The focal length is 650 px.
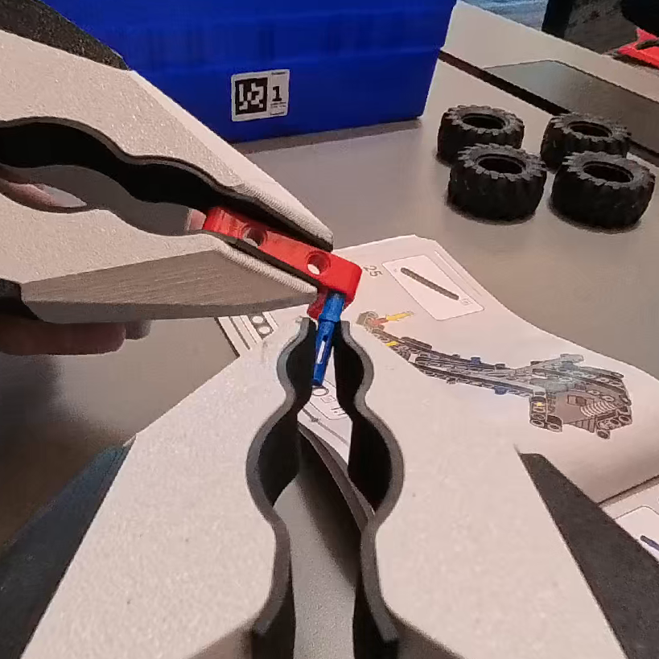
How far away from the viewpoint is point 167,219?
0.599 ft

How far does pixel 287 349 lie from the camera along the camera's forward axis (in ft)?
0.389

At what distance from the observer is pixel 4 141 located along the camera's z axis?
158 mm

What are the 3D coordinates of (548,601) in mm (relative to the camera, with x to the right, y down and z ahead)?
(24, 31, 70)

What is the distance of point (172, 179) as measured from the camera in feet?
0.513

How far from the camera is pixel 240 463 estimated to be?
90mm

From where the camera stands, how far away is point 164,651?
0.210ft

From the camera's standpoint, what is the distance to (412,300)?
0.317m

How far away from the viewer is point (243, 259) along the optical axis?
14.7 cm

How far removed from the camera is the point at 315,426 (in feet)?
0.706
